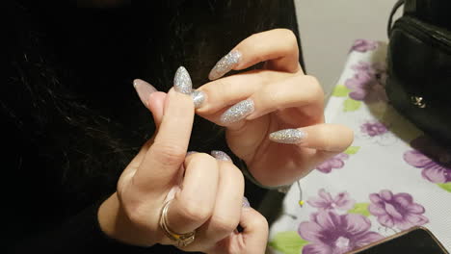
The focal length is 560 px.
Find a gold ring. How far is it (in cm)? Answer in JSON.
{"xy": [171, 233], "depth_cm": 23.9}
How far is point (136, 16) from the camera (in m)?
0.27
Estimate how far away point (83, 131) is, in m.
0.28
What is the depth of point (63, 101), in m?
0.27
